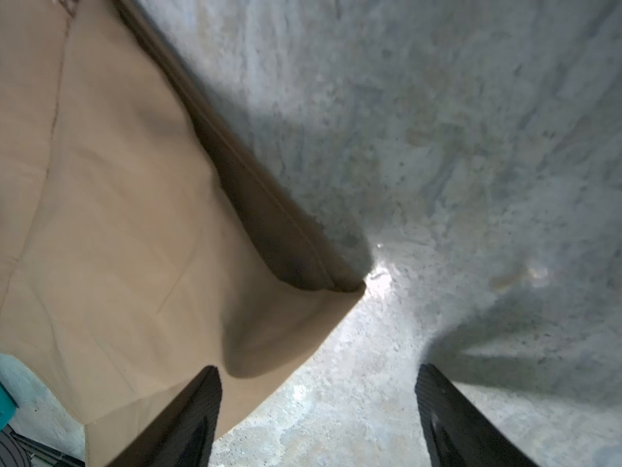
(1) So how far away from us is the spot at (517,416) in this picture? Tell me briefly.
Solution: Approximately 9.2 centimetres.
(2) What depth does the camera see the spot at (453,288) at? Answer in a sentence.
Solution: I'd estimate 8.4 centimetres.
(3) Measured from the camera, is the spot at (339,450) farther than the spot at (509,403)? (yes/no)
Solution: yes
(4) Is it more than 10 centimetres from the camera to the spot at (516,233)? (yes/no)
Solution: no
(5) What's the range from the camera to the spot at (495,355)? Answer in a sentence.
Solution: The camera is 8.7 centimetres from the spot at (495,355).
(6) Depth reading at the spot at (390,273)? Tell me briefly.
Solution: 9.0 centimetres from the camera.
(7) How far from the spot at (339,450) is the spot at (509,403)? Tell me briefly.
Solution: About 8.5 centimetres, straight-line.
